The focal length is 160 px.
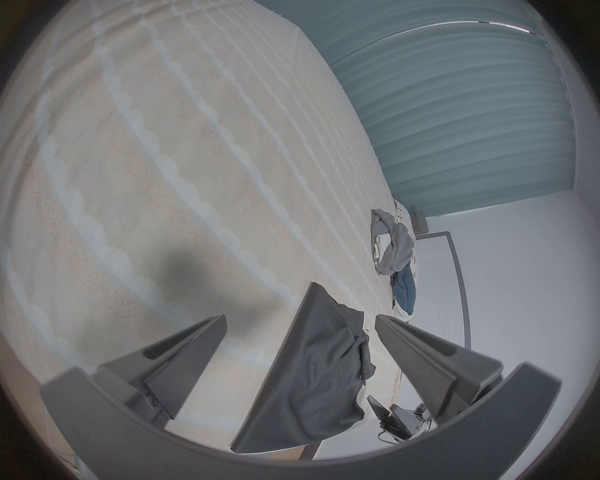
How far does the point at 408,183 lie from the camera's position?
133.6 cm

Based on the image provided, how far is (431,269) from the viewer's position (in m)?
1.07

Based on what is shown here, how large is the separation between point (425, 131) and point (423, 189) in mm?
560

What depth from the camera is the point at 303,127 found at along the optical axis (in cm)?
27.7

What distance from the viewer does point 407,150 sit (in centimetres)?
112.7

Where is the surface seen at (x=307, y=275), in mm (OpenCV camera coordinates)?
(11, 49, 221)

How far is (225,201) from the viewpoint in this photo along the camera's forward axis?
14.5 cm

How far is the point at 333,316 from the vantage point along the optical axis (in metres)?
0.23

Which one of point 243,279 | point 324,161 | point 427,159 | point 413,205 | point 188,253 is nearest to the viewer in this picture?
point 188,253

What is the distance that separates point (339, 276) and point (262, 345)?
186 millimetres

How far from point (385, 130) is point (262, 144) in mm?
1430

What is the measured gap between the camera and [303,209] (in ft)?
0.78

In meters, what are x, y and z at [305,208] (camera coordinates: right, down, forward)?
(0.010, -0.047, 0.241)

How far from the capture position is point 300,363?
0.16 m

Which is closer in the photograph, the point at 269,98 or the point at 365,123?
the point at 269,98

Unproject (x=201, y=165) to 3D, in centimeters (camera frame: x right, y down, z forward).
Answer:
(-9.0, -6.8, 12.8)

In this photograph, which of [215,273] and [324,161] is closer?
[215,273]

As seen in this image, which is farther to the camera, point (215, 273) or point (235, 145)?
point (235, 145)

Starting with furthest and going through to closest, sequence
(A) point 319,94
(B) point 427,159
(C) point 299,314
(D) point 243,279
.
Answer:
(B) point 427,159, (A) point 319,94, (C) point 299,314, (D) point 243,279

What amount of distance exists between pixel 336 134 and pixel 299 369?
54.1 centimetres

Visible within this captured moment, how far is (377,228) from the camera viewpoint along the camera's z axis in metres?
0.50

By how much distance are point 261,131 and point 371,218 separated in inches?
17.99

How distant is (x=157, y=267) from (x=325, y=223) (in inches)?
9.54
